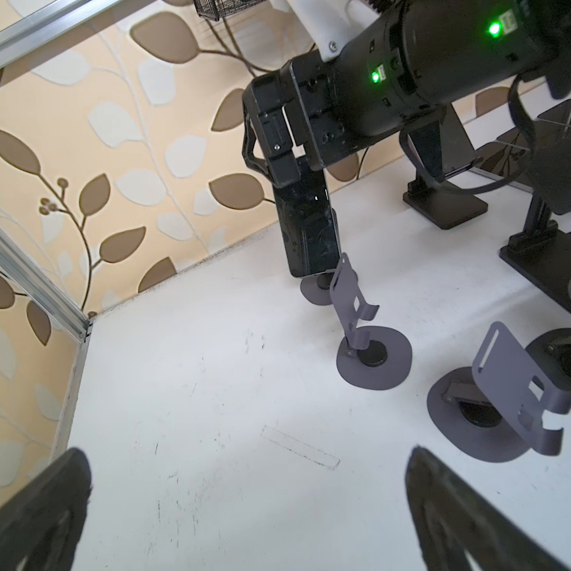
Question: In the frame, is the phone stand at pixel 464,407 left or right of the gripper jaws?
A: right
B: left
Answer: A

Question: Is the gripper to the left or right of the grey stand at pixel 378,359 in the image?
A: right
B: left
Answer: B

